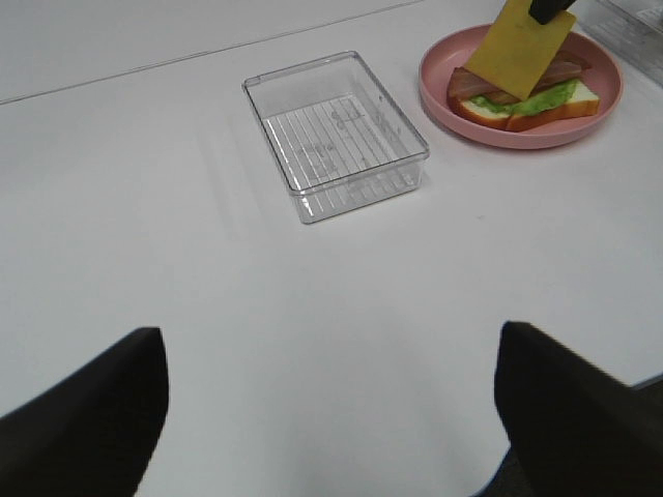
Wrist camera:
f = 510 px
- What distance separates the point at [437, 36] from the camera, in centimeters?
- 67.0 cm from the camera.
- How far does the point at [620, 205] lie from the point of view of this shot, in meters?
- Maybe 0.464 m.
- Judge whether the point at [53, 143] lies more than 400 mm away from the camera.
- yes
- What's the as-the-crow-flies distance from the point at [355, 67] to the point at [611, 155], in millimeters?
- 276 mm or so.
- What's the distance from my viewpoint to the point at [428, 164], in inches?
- The depth is 20.4 in.
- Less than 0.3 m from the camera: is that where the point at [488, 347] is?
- no
